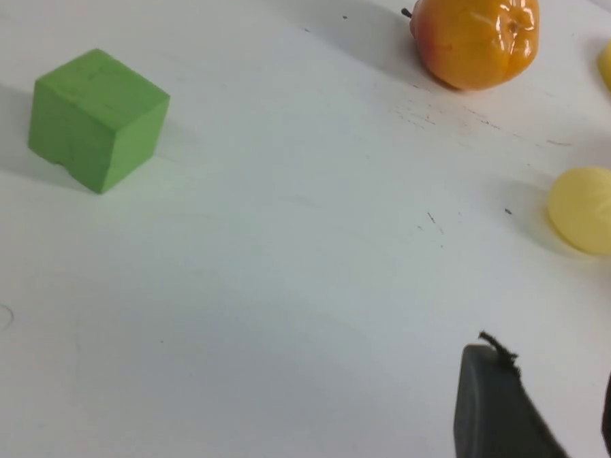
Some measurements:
Find the distance between pixel [479, 60] and the camera. A rough figure will do.
387 millimeters

Based on this photo, what's the distance between pixel [571, 205] and pixel [345, 5]? A rough figure will do.
213 millimeters

Estimate how far from the lens pixel [345, 5] is. A rough figure will do.
442 millimeters

Pixel [571, 205] or pixel [500, 410]: which one is nearer the camera?
Pixel [500, 410]

Hey, which is nearer the camera, pixel [347, 24] or pixel [349, 189]?
Pixel [349, 189]

Pixel [427, 298]: less than 490 millimeters from camera? Reply YES or NO.
YES

